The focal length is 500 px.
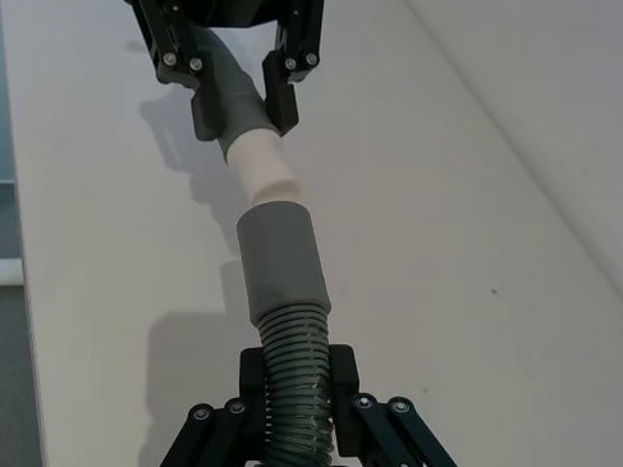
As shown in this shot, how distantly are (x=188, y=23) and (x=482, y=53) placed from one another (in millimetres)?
468

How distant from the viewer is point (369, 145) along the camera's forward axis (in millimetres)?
424

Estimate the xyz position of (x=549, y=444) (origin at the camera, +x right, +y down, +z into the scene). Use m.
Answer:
(0.154, 0.138, 0.329)

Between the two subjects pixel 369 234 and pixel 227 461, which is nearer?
pixel 227 461

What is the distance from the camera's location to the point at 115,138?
337mm

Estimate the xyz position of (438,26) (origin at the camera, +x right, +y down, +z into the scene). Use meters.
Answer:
(0.150, -0.247, 0.622)

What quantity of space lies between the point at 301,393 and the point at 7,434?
34.26 inches

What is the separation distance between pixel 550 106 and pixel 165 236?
0.417 metres

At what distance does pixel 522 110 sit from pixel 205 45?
0.443 meters

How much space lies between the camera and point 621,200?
0.487m

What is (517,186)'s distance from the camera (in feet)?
1.567

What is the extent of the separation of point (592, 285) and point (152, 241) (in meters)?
0.365

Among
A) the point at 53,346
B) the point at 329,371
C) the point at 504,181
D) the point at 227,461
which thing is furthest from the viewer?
the point at 504,181

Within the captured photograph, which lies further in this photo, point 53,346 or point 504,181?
point 504,181

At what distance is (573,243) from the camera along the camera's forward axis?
462 millimetres

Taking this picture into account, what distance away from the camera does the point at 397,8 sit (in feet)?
1.886

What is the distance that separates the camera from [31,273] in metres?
0.267

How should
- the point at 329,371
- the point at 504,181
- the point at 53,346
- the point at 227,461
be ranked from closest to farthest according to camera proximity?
1. the point at 227,461
2. the point at 329,371
3. the point at 53,346
4. the point at 504,181

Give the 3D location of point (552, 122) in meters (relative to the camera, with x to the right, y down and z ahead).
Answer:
(0.242, -0.112, 0.529)

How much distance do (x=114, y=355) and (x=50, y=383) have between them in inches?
1.35

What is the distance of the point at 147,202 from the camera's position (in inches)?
12.55

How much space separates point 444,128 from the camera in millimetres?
482
